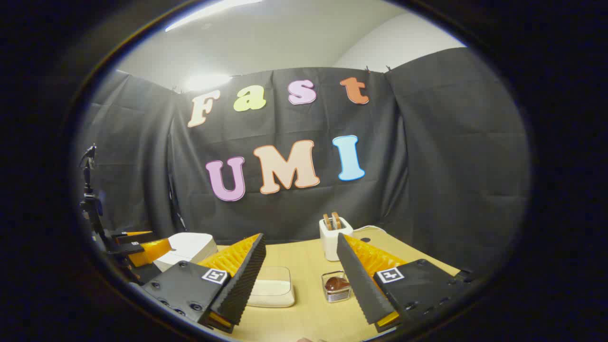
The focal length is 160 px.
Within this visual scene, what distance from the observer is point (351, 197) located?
2.735 feet

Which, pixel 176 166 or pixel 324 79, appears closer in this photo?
pixel 176 166

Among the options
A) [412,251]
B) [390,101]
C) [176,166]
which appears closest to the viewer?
[412,251]

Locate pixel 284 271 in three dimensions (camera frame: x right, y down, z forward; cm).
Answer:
(-6.2, 35.6, 39.7)

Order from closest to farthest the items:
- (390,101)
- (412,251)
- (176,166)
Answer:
(412,251) < (176,166) < (390,101)

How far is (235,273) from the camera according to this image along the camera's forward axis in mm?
70

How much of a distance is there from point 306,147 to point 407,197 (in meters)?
0.754

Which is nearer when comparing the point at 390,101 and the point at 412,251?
the point at 412,251

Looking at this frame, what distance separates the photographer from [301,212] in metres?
0.856

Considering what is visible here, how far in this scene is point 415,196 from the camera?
2.569ft

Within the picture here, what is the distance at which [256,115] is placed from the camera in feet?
2.770

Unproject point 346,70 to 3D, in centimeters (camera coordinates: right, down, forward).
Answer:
(35.1, -97.4, 91.2)

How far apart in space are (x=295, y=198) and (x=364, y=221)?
440 millimetres

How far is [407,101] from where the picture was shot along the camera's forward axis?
0.758 m

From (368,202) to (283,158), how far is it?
0.572 m

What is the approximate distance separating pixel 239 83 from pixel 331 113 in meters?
0.702

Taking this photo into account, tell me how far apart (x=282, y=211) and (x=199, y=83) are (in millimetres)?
1252

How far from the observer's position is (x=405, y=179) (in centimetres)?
82.7

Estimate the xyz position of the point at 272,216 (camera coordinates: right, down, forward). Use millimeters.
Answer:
(-184, 277, 854)

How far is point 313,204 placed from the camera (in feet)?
2.809

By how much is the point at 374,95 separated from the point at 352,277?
120.5 centimetres

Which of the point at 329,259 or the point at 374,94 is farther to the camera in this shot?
the point at 374,94

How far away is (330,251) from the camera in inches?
20.26
